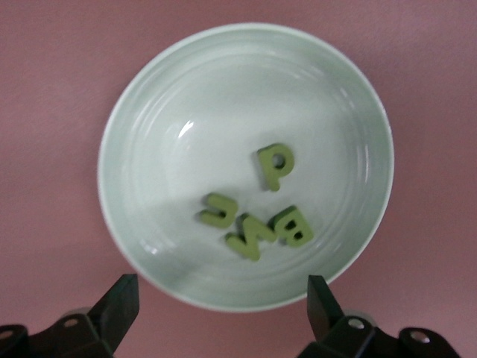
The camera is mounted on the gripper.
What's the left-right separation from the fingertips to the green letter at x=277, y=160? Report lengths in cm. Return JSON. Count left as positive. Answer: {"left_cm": -3.7}
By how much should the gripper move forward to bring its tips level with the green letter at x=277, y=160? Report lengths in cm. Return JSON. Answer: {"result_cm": 5.6}
